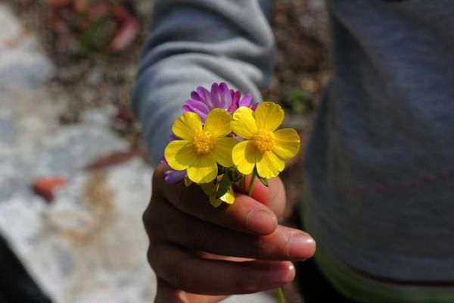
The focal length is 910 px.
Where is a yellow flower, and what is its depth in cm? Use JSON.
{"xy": [262, 140], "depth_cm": 34.1}
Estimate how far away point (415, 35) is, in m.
0.505
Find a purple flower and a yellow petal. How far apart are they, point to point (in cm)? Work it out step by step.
Purple flower: at (216, 100), depth ≈ 35.8 cm
Yellow petal: at (245, 156), depth ≈ 33.8 cm
Difference in the image plane ≈ 2.5 cm
Depth difference = 35.8 - 33.8 = 2.0 cm
Distance = √(difference in the image plane² + depth difference²) = √(2.5² + 2.0²) = 3.2 cm
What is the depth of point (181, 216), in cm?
40.5
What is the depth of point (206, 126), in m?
0.343
